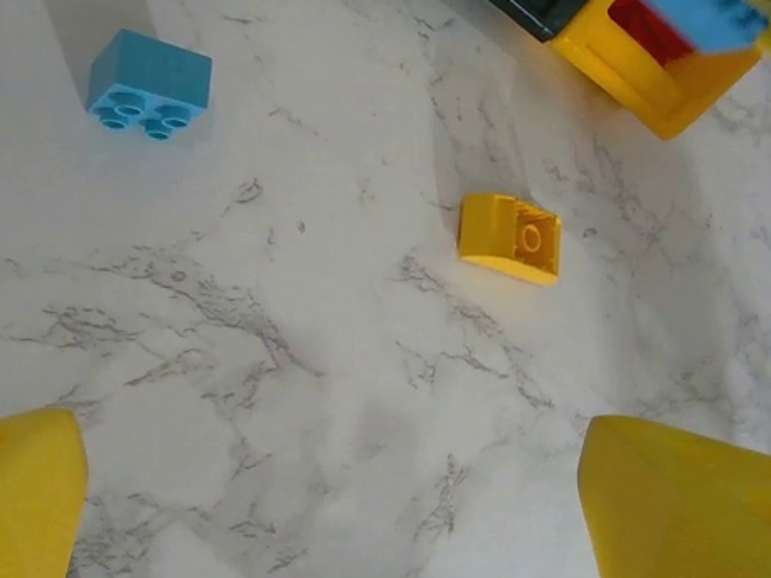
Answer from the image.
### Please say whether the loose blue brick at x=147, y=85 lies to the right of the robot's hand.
no

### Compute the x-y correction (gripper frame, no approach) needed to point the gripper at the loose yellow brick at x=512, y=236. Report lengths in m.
0.084 m to the right and 0.079 m down

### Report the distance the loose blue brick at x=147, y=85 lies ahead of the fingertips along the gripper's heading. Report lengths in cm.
13.5 cm

